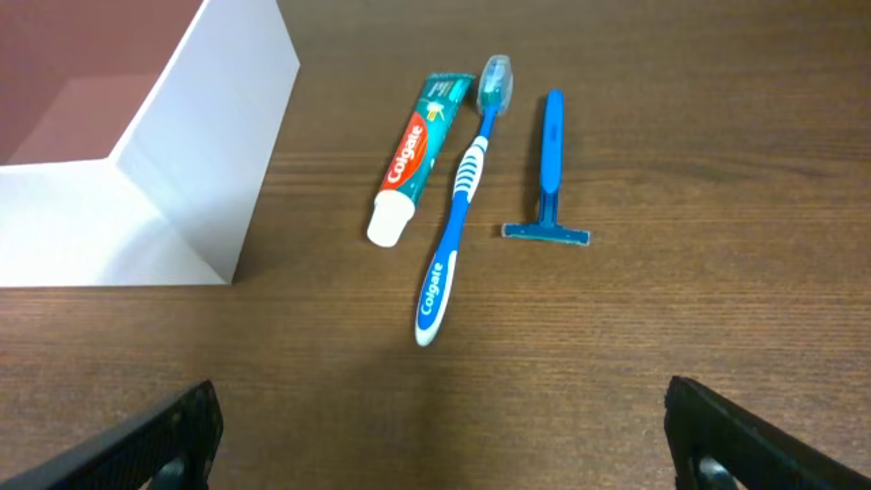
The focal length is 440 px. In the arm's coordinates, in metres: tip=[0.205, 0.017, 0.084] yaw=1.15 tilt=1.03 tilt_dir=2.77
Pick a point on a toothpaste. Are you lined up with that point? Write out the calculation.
Toothpaste: pixel (445, 87)
Where the gripper would land, going straight down: (453, 468)
Gap right in the picture ≈ 0.000 m
Gap up in the picture ≈ 0.220 m
Picture right, in the arm's axes = (cos(yaw), sin(yaw)) = (cos(1.15), sin(1.15)) = (0.408, 0.913)
Picture up, in the arm's axes = (-sin(yaw), cos(yaw)) = (-0.913, 0.408)
Move = gap right × picture right + gap up × picture up = 0.000 × (0.408, 0.913) + 0.220 × (-0.913, 0.408) = (-0.201, 0.090) m
New position = tip + move = (0.205, 0.017) + (-0.201, 0.090) = (0.004, 0.107) m
Distance to move = √((-0.201)² + 0.090²) = 0.220 m
Lined up (within 0.02 m)? 0.220 ≥ 0.02, so no
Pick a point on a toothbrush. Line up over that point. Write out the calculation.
Toothbrush: pixel (497, 79)
Where the gripper would land, going straight down: (453, 468)
Gap right in the picture ≈ 0.033 m
Gap up in the picture ≈ 0.212 m
Picture right, in the arm's axes = (cos(yaw), sin(yaw)) = (cos(1.15), sin(1.15)) = (0.408, 0.913)
Picture up, in the arm's axes = (-sin(yaw), cos(yaw)) = (-0.913, 0.408)
Move = gap right × picture right + gap up × picture up = 0.033 × (0.408, 0.913) + 0.212 × (-0.913, 0.408) = (-0.180, 0.117) m
New position = tip + move = (0.205, 0.017) + (-0.180, 0.117) = (0.025, 0.134) m
Distance to move = √((-0.180)² + 0.117²) = 0.215 m
Lined up to begin with (within 0.02 m)? 0.215 ≥ 0.02, so no
